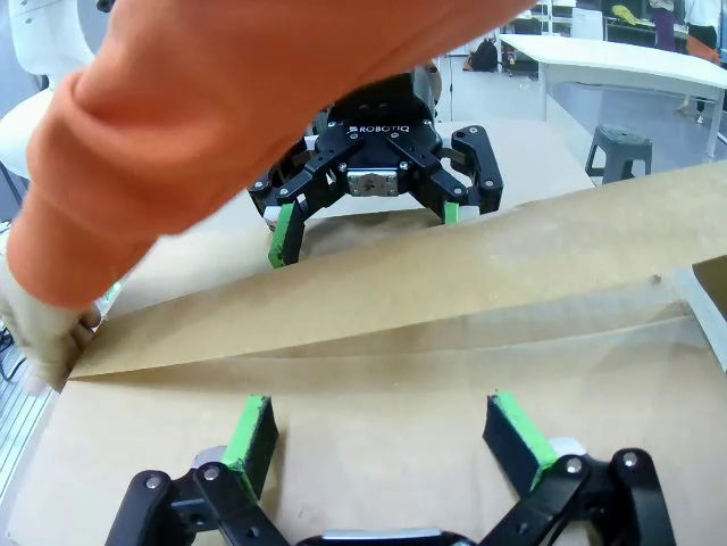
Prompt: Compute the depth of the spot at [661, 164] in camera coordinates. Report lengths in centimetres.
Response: The camera sees the spot at [661, 164] at a depth of 194.9 cm.

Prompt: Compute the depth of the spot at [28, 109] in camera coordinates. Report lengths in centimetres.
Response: The camera sees the spot at [28, 109] at a depth of 41.2 cm.

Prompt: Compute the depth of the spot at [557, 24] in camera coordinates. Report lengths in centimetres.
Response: The camera sees the spot at [557, 24] at a depth of 288.8 cm.

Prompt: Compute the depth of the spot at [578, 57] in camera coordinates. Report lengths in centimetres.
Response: The camera sees the spot at [578, 57] at a depth of 102.4 cm.

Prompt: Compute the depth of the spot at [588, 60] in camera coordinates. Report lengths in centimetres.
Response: The camera sees the spot at [588, 60] at a depth of 99.0 cm.

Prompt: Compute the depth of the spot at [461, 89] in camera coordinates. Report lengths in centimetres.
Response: The camera sees the spot at [461, 89] at a depth of 347.2 cm.

